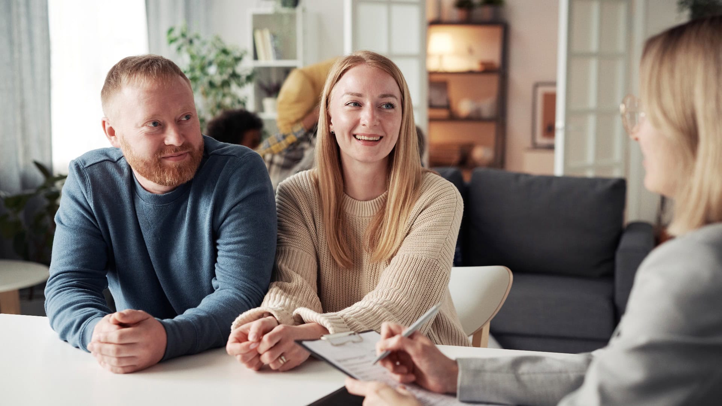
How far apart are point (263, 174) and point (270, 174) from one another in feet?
6.16

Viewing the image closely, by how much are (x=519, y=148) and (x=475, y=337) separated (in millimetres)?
5055

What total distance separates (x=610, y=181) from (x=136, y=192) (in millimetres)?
2523

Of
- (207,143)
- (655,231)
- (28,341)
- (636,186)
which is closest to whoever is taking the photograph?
(28,341)

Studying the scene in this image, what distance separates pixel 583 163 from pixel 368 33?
1887 millimetres

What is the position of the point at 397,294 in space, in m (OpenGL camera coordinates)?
(0.07, -0.18, -1.23)

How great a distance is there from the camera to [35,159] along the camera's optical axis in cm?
406

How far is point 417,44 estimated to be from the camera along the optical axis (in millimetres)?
4367

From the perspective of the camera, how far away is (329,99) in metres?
1.49

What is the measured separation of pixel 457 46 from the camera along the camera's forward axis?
20.5 feet

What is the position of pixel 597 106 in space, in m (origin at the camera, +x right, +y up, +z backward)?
(1.78, 0.72, -4.56)

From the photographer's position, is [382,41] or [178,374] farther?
[382,41]

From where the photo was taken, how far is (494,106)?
6.28 meters

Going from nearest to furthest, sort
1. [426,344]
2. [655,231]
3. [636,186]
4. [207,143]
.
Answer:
1. [426,344]
2. [207,143]
3. [655,231]
4. [636,186]

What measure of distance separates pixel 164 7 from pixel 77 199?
4.03 metres

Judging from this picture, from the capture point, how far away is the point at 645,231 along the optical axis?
10.2 feet

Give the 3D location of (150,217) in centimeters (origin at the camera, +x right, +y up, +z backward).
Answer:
(-45, -3, -128)

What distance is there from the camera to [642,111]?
761 millimetres

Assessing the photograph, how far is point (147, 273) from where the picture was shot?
4.33 feet

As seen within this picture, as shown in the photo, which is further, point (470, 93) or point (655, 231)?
point (470, 93)

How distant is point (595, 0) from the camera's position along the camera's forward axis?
4422mm

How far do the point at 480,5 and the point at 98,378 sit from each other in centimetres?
588

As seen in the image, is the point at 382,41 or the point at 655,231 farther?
the point at 382,41
